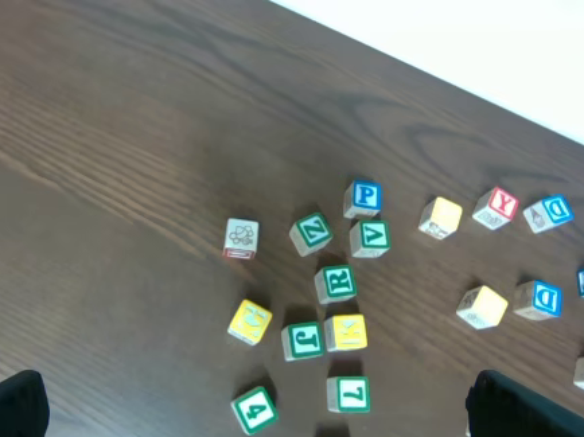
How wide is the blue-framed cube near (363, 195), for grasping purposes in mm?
37mm
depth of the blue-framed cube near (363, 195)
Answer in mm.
453mm
